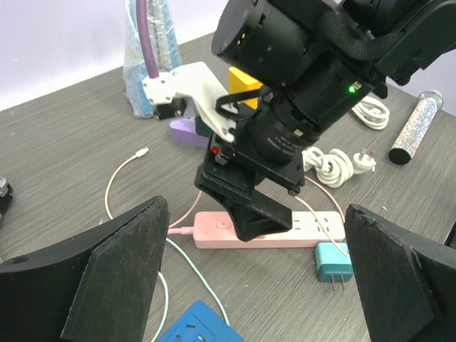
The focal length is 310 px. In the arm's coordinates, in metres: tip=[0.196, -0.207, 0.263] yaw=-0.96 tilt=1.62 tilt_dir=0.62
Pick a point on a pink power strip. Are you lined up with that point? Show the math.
Pink power strip: at (214, 235)
Going straight down, the gripper lands: below the picture
Gap right in the picture ≈ -0.038 m
Gap up in the picture ≈ 0.122 m
Picture right, in the arm's axes = (cos(yaw), sin(yaw)) = (cos(-0.96), sin(-0.96)) = (0.574, -0.819)
Picture up, in the arm's axes = (-sin(yaw), cos(yaw)) = (0.819, 0.574)
Move = gap right * picture right + gap up * picture up = -0.038 * (0.574, -0.819) + 0.122 * (0.819, 0.574) = (0.078, 0.101) m
Target = tip + move = (0.196, -0.207) + (0.078, 0.101) = (0.274, -0.106) m
Distance to move = sqrt(0.078^2 + 0.101^2) = 0.128 m
Lined up (within 0.02 m)? 0.128 >= 0.02, so no
